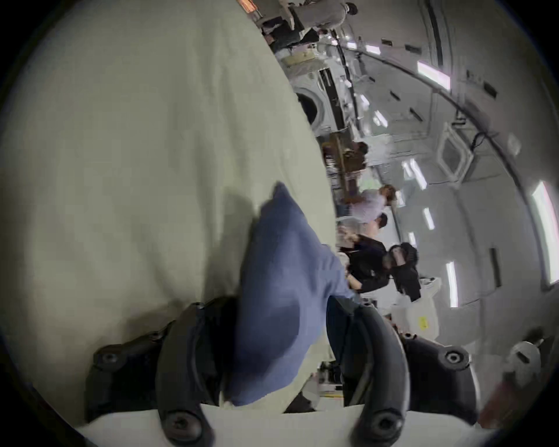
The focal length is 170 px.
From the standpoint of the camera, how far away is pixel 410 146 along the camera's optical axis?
4977mm

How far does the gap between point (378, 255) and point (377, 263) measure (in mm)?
68

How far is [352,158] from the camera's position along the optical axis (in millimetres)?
1546

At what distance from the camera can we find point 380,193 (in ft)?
5.064

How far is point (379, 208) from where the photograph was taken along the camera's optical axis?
1.561m

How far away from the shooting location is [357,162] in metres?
1.527

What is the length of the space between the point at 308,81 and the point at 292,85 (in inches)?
4.65

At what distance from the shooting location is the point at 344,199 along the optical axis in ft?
5.529

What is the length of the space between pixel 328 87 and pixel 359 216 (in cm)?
125.8

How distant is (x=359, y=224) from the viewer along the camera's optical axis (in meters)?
1.511

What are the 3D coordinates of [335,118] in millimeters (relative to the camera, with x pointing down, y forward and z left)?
(-872, 1133, -455)

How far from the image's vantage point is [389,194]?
1518 mm

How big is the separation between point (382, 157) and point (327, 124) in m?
6.267

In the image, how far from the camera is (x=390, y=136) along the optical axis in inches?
206.69

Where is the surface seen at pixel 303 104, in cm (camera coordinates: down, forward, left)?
(-93.6, 106.4, -18.5)

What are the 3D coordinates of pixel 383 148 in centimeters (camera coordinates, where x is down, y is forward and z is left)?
(-305.6, 542.8, -419.3)
